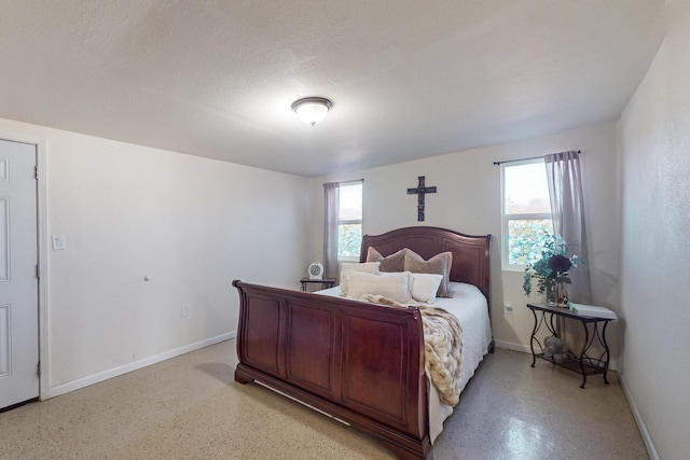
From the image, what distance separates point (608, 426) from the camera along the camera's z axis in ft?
6.64

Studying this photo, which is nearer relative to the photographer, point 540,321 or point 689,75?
point 689,75

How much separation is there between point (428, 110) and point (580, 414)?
250 cm

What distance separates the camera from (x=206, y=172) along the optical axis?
372 cm

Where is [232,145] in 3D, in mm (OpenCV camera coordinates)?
(-1224, -913, 3273)

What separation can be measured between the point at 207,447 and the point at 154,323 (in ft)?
5.98

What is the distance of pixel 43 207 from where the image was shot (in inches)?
100

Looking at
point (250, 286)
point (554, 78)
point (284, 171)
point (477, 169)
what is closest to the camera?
point (554, 78)

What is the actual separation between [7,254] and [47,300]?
18.2 inches

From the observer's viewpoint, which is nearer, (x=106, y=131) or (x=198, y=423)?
(x=198, y=423)

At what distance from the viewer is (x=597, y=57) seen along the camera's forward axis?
169 centimetres

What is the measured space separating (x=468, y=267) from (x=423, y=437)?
2.14 m

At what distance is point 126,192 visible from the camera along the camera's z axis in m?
3.04

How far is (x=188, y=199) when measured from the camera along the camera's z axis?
3.54 metres

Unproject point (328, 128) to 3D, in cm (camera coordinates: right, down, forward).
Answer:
(-16, -94, 280)

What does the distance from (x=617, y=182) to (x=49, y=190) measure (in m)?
5.01

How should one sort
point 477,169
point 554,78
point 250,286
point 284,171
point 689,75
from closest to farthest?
1. point 689,75
2. point 554,78
3. point 250,286
4. point 477,169
5. point 284,171

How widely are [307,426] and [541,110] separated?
2.99 metres

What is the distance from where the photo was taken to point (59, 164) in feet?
8.66

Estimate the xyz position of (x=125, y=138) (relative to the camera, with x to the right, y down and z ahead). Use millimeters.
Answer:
(-2120, -885, 2912)

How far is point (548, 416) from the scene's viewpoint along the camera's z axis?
2.15 m

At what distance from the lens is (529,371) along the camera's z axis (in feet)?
9.27

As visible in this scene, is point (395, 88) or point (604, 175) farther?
point (604, 175)
